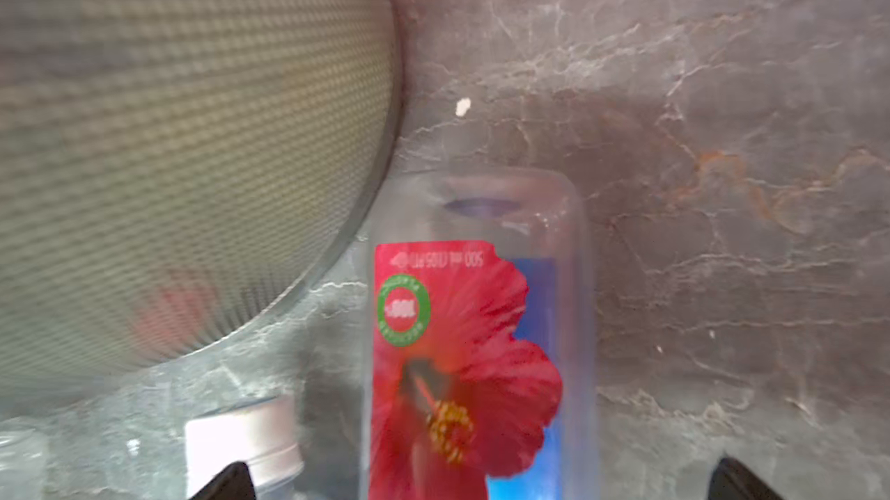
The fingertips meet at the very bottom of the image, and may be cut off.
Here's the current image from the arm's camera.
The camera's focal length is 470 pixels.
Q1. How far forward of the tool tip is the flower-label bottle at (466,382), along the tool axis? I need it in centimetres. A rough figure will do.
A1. About 2 centimetres along the axis.

